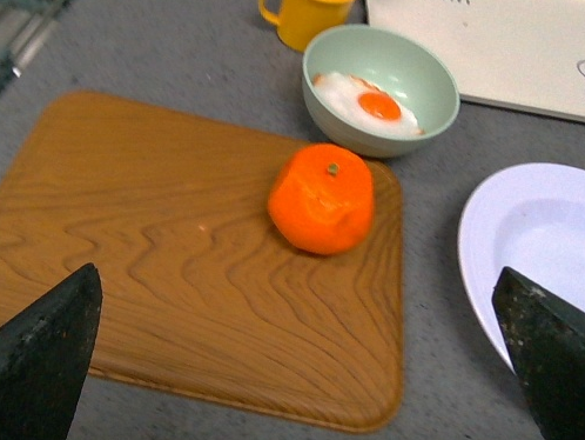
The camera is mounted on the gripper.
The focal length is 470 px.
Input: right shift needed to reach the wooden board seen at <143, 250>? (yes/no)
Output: no
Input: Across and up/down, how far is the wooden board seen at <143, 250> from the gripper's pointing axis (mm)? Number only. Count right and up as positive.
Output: (-82, -125)
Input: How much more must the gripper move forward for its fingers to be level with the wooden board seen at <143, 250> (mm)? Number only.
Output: 182
